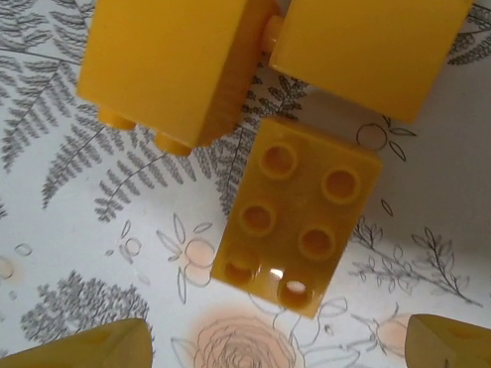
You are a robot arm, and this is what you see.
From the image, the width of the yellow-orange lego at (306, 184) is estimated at 30 millimetres.
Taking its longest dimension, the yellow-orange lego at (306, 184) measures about 47 millimetres.
